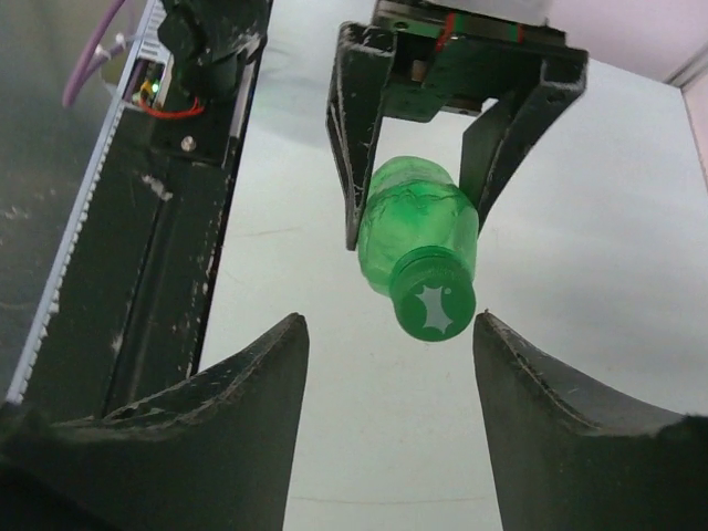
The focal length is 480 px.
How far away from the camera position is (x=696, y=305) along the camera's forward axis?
61.9 cm

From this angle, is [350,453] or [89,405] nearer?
[89,405]

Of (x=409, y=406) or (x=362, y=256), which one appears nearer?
(x=362, y=256)

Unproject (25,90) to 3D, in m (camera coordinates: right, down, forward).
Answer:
(-0.320, -0.172, 0.489)

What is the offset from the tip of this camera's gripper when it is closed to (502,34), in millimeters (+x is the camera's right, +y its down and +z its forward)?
(48, -109, 35)

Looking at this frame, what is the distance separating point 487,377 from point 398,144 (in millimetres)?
500

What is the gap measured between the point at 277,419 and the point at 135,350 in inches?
14.17

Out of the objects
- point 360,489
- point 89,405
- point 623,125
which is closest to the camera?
point 89,405

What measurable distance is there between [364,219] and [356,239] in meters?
0.021

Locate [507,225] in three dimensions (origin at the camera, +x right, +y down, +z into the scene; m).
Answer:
(0.192, -0.051, 0.584)

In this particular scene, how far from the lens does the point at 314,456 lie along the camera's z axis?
430mm

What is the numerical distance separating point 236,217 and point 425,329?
36.3 centimetres

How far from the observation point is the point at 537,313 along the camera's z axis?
546mm

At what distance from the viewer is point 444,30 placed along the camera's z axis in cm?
18.8

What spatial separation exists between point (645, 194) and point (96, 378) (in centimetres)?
72.6

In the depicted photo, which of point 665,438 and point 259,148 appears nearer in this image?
point 665,438

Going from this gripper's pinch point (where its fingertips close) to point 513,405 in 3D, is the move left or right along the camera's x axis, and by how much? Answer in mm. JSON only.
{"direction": "right", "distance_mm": 21}

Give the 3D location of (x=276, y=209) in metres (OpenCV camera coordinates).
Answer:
(-0.081, -0.059, 0.513)

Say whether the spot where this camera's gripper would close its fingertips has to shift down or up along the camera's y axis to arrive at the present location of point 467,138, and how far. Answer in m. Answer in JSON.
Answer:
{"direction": "up", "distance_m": 0.092}

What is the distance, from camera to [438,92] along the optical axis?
0.230 meters

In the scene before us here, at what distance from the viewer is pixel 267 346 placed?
114 millimetres

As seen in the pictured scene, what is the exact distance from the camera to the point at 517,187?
612mm

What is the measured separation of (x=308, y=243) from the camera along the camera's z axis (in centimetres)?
50.7

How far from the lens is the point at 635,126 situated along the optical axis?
28.66 inches

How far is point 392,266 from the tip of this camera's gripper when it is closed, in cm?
5.6

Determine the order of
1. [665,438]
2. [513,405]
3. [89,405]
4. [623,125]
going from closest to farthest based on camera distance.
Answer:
[665,438] < [513,405] < [89,405] < [623,125]

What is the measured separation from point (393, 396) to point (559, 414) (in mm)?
411
